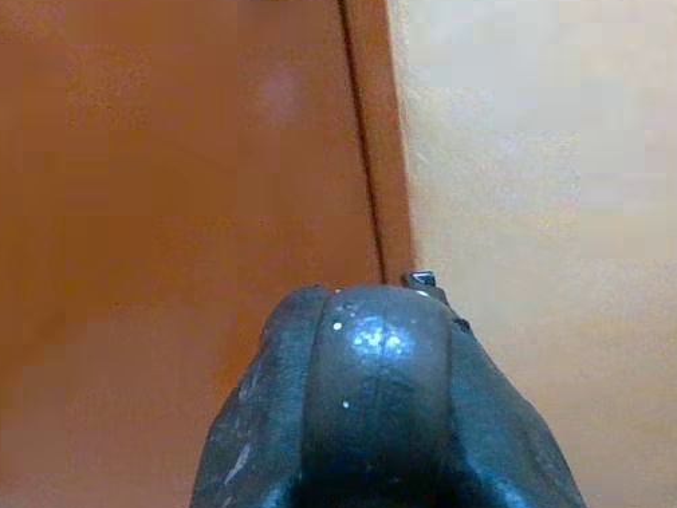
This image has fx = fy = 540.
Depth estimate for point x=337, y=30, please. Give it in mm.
454 millimetres
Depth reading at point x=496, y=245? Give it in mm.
552 millimetres
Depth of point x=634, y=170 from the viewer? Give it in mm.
500 millimetres
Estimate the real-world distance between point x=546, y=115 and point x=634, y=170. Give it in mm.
100 millimetres
